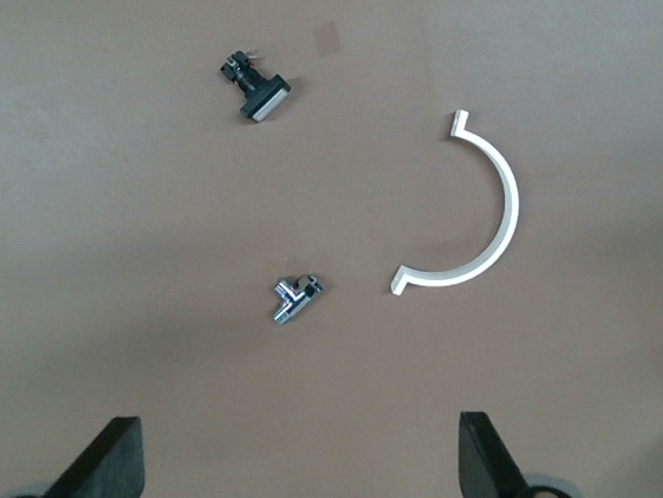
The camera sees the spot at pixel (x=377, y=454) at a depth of 23.8 in.
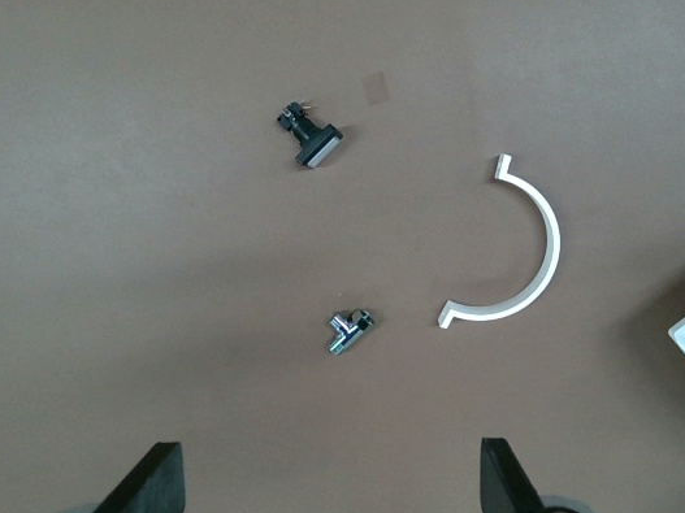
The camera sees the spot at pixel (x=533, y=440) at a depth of 22.4 in.
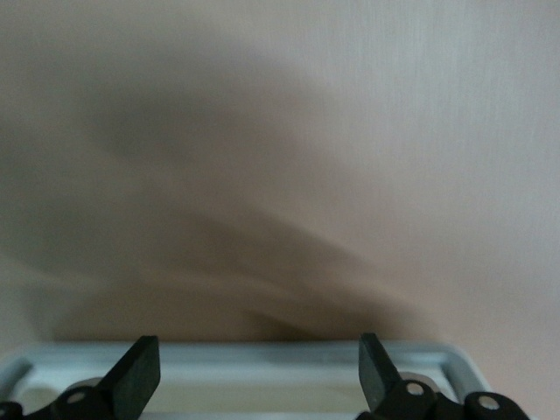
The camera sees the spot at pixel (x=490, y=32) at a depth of 5.5 in.
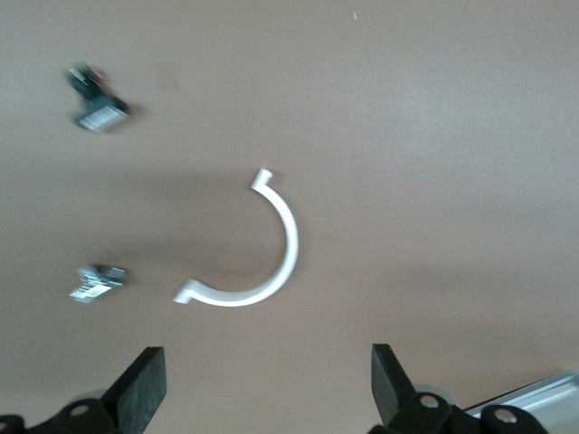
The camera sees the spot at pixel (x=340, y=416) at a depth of 19.2 in.
